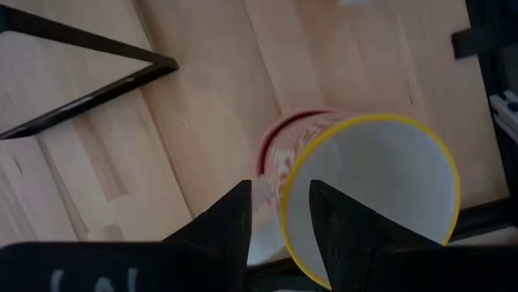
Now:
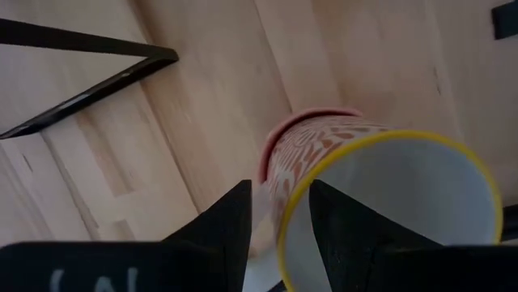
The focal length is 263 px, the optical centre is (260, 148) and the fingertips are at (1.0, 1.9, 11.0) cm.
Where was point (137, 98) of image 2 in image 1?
[136, 104]
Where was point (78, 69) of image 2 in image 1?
[84, 71]
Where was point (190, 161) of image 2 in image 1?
[186, 165]
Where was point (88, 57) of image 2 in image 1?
[94, 59]
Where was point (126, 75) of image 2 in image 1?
[131, 79]
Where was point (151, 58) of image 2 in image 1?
[154, 65]
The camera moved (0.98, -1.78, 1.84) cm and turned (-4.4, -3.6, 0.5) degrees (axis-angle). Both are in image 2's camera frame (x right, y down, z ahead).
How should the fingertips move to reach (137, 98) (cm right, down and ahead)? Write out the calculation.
Match in image 1: (136, 104)
Lens distortion: small
Without the rotation = (136, 104) rotated by (4.4, 3.6, -0.5) degrees = (153, 85)
Disparity in x = 153 − 137 = 16 px
Pixels from centre = 153 − 260 = -107 px
Depth = (focal length × move right − pixels from centre × move ahead) / disparity = (263 × 0.98 − (-107) × 1.84) / 16 = (257.74 − (-196.88)) / 16 = 454.62 / 16 = 28.4 cm
Right of the camera ≈ -13.5 cm
Down from the camera ≈ -5.5 cm
From the fingertips = (right, down, depth) − fingertips = (-13.5, -5.5, 28.4) − (1.0, 1.9, 11.0) = (-14.5, -7.4, 17.4) cm
If I closed now, would that point be between the fingertips? no
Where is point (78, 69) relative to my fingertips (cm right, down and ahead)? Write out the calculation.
Match in image 1: (84, 71)
Lens distortion: small
Without the rotation = (84, 71) rotated by (4.4, 3.6, -0.5) degrees = (102, 54)
Disparity in x = 102 − 78 = 24 px
Pixels from centre = 102 − 260 = -158 px
Depth = (focal length × move right − pixels from centre × move ahead) / disparity = (263 × 0.98 − (-158) × 1.84) / 24 = (257.74 − (-290.72)) / 24 = 548.46 / 24 = 22.9 cm
Right of the camera ≈ -16.1 cm
Down from the camera ≈ -7.0 cm
From the fingertips = (right, down, depth) − fingertips = (-16.1, -7.0, 22.9) − (1.0, 1.9, 11.0) = (-17.1, -8.9, 11.9) cm
If I closed now, would that point be between the fingertips? no
